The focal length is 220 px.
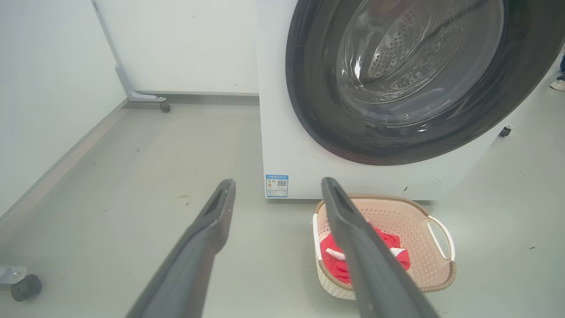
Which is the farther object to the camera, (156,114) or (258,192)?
(156,114)

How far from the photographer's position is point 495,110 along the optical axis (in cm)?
40.5

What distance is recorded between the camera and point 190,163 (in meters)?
0.890

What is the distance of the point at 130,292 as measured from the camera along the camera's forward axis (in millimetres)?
532

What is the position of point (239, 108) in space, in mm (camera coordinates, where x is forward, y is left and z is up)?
(1237, 253, 348)

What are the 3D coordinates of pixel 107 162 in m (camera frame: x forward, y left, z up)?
(0.881, 0.734, 0.029)

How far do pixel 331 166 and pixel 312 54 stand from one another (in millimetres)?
317

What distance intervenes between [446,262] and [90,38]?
4.869 feet

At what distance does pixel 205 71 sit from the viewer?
3.643ft

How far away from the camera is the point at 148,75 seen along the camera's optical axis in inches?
44.41

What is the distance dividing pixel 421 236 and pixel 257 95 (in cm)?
101.7

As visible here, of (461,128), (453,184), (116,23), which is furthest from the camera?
(116,23)

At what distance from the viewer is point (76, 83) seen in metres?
0.845

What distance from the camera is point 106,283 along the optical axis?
0.546 metres

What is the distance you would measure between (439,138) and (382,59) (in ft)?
0.718

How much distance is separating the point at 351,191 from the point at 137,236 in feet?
2.214

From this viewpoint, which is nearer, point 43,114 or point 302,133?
point 302,133

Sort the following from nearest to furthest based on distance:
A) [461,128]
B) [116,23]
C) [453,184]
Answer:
[461,128]
[453,184]
[116,23]

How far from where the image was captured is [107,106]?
104.1 centimetres

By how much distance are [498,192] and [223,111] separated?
4.287 feet

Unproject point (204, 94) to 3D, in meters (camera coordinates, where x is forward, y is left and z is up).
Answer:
(1.202, 0.441, 0.416)

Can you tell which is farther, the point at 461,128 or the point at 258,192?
the point at 258,192

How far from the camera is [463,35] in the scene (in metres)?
0.388
